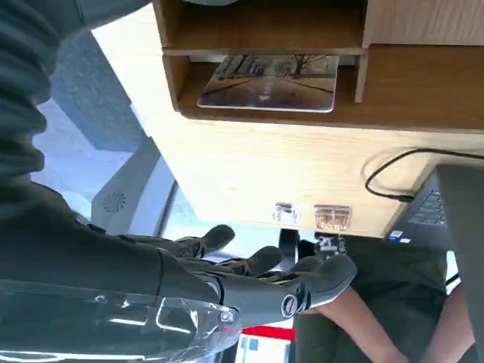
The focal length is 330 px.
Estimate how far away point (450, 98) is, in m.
0.164
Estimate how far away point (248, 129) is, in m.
0.397
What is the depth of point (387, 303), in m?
0.796
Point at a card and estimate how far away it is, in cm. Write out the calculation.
Pixel: (270, 81)
Endpoints: (209, 79), (336, 84)
Span in the image = √((336 − 209)² + (84 − 79)²) = 127 px
Actual span ≈ 5.5 cm
Depth = focal length × actual span / span in the image = 330 × 5.5 / 127 = 14.3 cm
